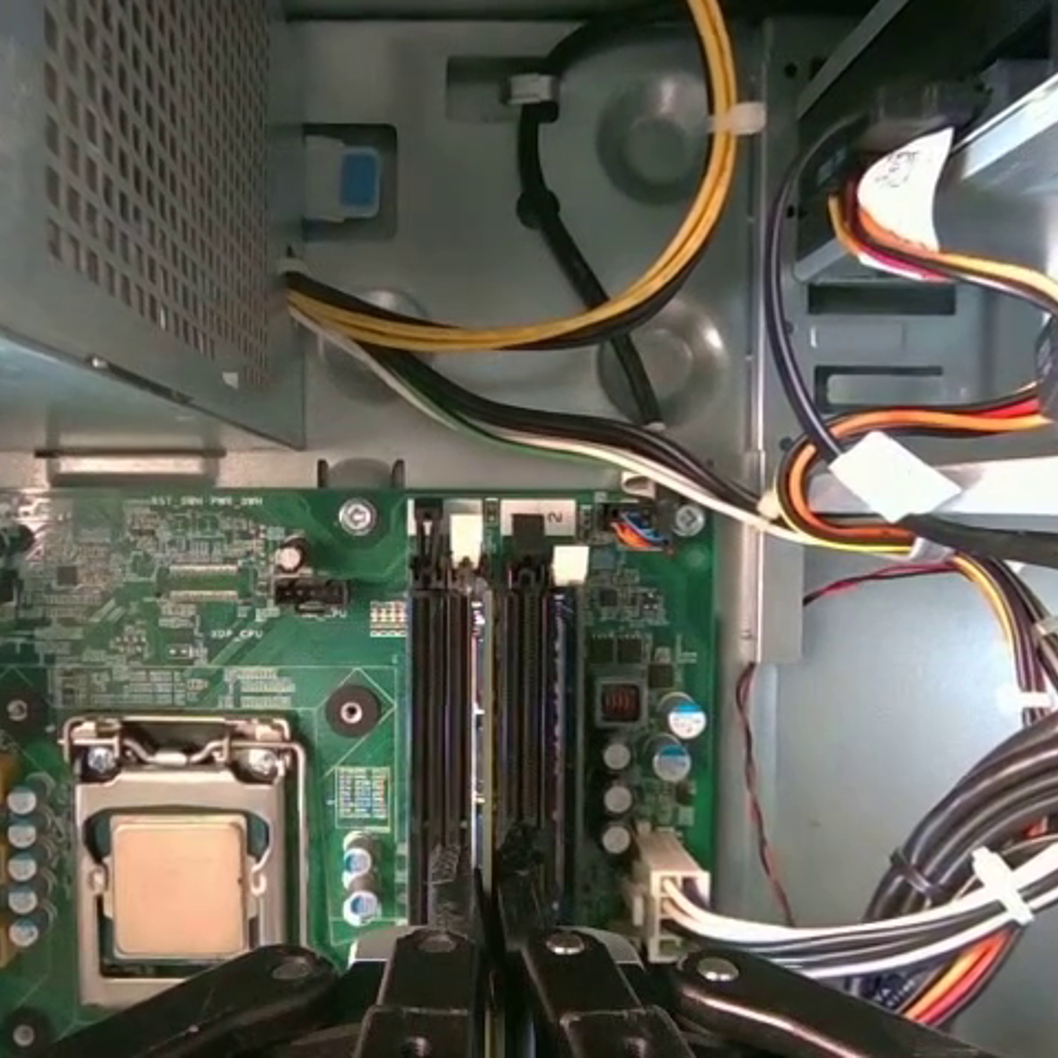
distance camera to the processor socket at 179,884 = 19.0 cm.
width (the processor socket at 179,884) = 3.0 cm.
